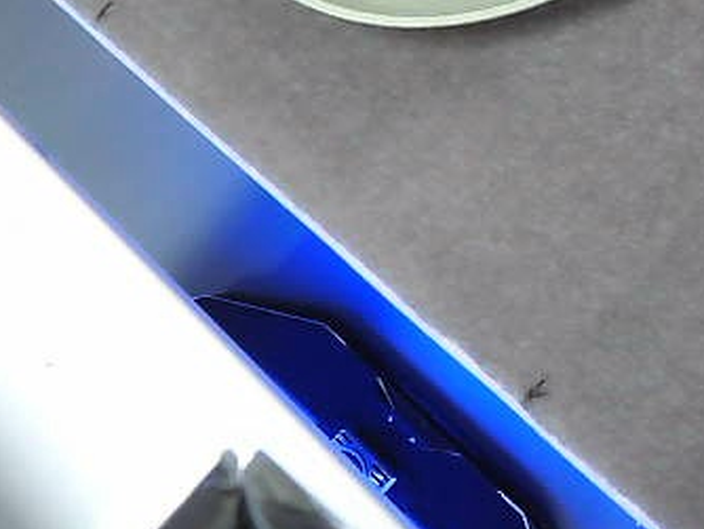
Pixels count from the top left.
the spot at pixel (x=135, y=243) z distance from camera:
358 millimetres
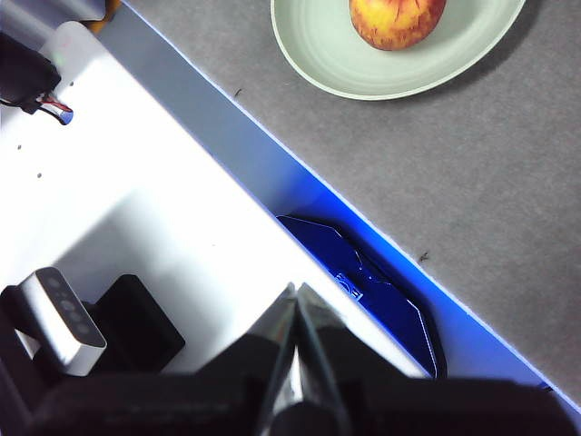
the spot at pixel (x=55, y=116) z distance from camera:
438 millimetres
